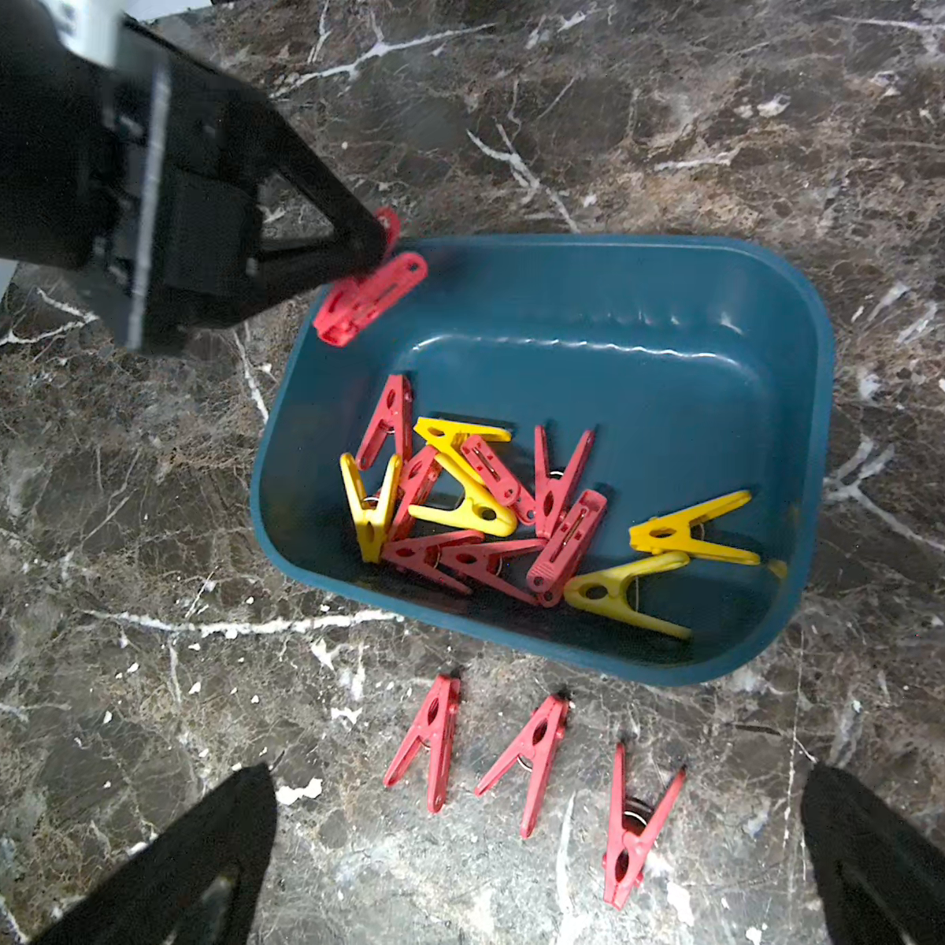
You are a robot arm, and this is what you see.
Input: Are the robot's fingers to the left of the clothespins @ column 482, row 508?
Output: No
Input: On the screen, to get to the storage box @ column 605, row 295, which vertical direction does the clothespins @ column 482, row 508 need to take?
Output: up
Input: Relative to the gripper, is the storage box @ column 605, row 295 on the right?
Output: Yes
